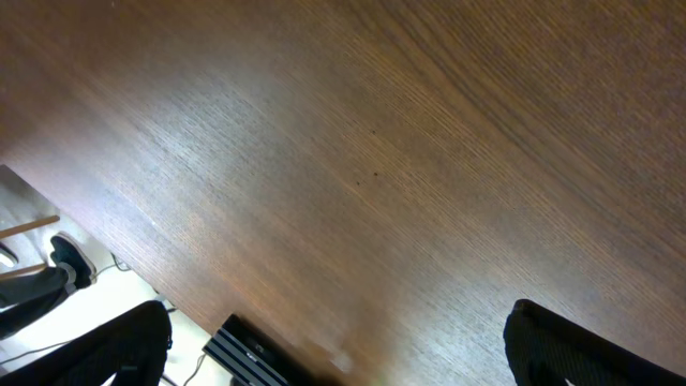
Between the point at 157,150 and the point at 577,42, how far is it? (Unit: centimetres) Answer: 34.3
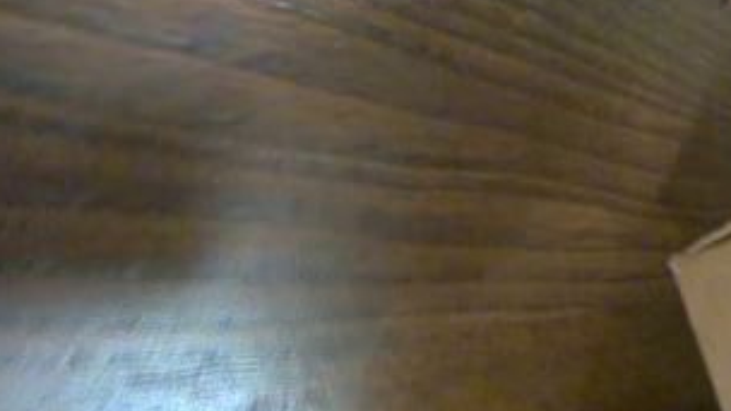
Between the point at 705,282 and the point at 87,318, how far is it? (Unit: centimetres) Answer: 11.2
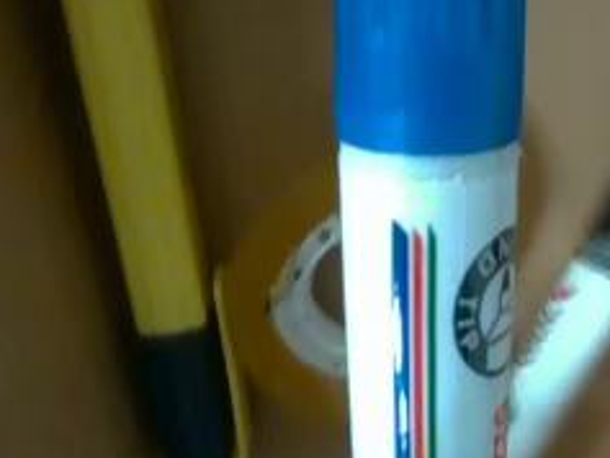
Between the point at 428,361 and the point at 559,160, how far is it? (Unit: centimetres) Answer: 10.5
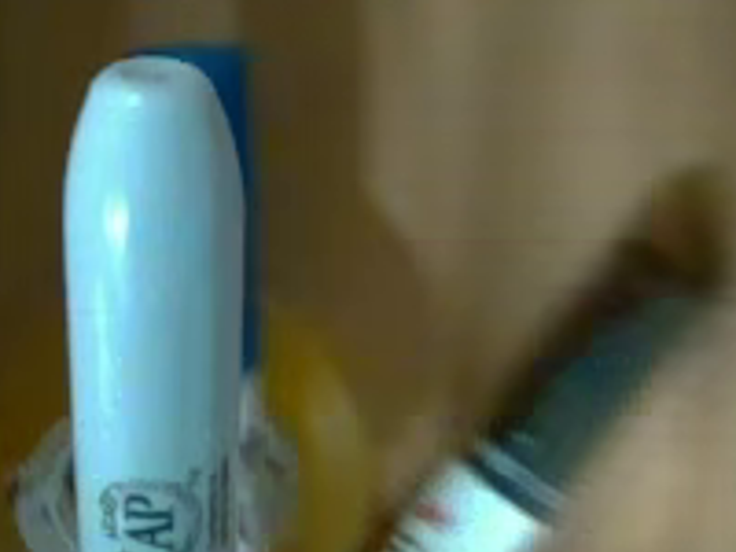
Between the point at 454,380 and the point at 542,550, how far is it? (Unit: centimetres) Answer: 3.1
